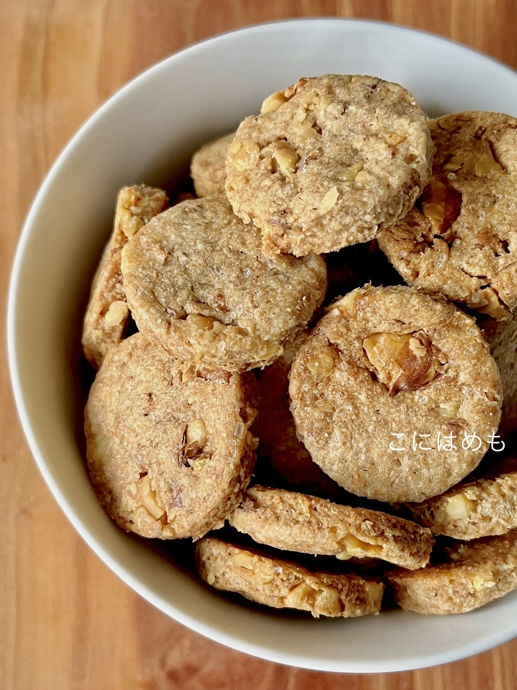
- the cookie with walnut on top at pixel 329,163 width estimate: 42 mm.
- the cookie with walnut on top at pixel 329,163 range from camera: 186 mm.
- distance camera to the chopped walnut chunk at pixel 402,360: 195 mm.
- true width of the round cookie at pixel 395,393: 46 mm.
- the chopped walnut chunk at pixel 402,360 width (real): 17 mm.
